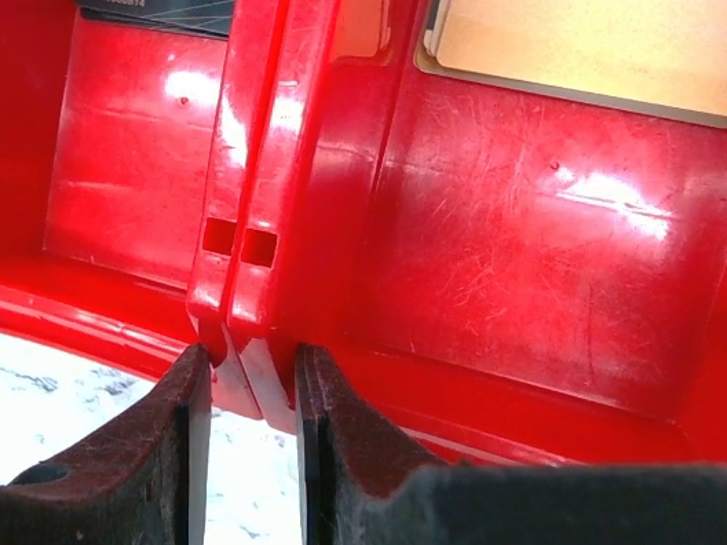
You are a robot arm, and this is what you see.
pixel <567, 75> camera depth (centimeters) = 17
pixel <243, 161> camera depth (centimeters) = 12
the gold card near <635, 19> camera depth (centimeters) = 17
d(pixel <243, 161>, the gold card near <635, 19>) (centimeters) = 11
